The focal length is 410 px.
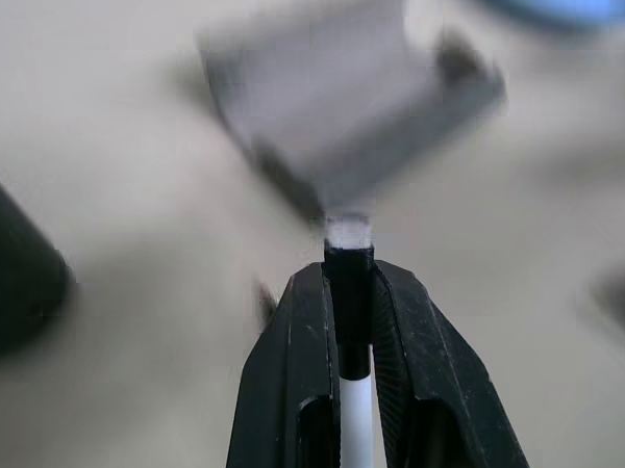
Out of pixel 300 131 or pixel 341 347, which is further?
pixel 300 131

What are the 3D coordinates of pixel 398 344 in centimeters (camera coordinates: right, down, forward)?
(1.4, 1.8, 6.7)

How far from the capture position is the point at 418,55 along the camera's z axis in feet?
0.913

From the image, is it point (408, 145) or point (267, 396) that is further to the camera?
point (408, 145)

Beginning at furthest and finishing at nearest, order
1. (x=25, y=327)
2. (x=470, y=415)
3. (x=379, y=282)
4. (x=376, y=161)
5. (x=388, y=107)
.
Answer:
(x=388, y=107), (x=376, y=161), (x=25, y=327), (x=379, y=282), (x=470, y=415)

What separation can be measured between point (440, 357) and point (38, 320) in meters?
0.168

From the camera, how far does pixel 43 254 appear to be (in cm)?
16.0

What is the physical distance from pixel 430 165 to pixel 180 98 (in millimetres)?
150

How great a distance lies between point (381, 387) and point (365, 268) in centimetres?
2.6

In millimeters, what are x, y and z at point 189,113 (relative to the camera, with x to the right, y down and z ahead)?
(-69, -67, 228)

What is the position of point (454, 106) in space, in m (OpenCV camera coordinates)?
(0.080, -0.072, 0.230)

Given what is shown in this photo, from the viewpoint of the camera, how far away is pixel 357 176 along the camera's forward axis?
0.655ft

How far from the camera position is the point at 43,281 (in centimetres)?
15.9

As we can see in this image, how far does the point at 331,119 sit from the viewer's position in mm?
244

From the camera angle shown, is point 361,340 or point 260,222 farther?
point 260,222

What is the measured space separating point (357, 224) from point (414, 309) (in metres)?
0.029

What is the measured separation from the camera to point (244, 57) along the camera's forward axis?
21.9 centimetres

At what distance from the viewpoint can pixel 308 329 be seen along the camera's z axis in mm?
70

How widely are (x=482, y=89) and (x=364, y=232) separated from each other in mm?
193

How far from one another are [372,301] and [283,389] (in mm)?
35

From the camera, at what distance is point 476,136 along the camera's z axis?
10.15 inches

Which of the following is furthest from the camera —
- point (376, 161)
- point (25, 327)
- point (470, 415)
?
point (376, 161)

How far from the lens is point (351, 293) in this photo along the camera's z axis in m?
0.091
